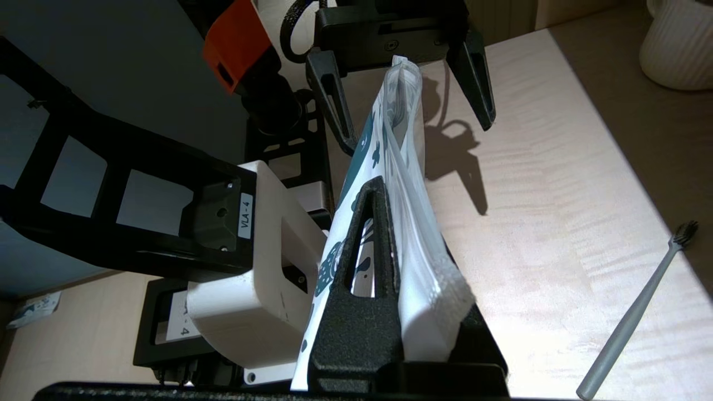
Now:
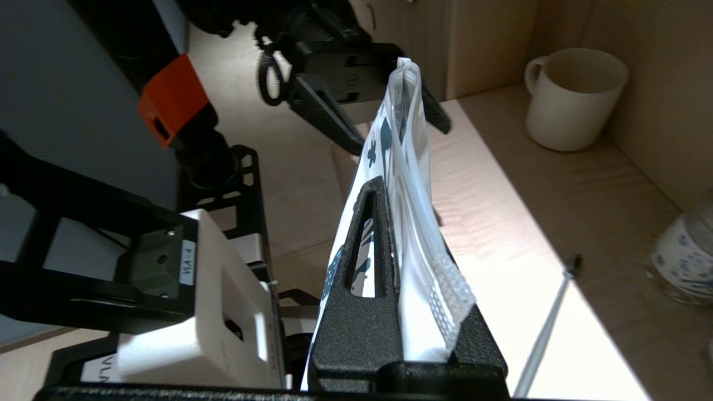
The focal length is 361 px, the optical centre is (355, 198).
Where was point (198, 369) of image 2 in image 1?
[258, 318]
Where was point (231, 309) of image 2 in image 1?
[293, 256]
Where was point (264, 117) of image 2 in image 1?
hidden
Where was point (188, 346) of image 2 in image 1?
[247, 298]
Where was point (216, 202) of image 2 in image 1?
[282, 149]
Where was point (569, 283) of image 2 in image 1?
[675, 255]
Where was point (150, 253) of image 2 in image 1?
[211, 205]
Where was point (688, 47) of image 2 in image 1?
out of view
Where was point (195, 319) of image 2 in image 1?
[252, 273]
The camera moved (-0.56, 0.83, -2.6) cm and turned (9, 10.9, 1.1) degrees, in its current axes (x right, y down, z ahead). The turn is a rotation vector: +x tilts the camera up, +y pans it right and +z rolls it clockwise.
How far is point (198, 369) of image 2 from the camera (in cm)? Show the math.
Same point in image 1: (258, 318)
Lens distortion: small
With the camera's turn undone = (258, 318) rotated by (-9, -10.9, -1.1) degrees = (172, 400)
Disparity in y = 400 - 369 = 31 px
Pixels from centre = 400 - 198 = 202 px
Depth = (focal length × move down - pixels from centre × move ahead) / disparity = (361 × 0.83 - 202 × (-2.6)) / 31 = (299.63 - (-525.2)) / 31 = 824.83 / 31 = 26.6 cm
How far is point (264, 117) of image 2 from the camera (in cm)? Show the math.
Same point in image 1: hidden, so can't triangulate
Depth by eye ≈ 181.9 cm
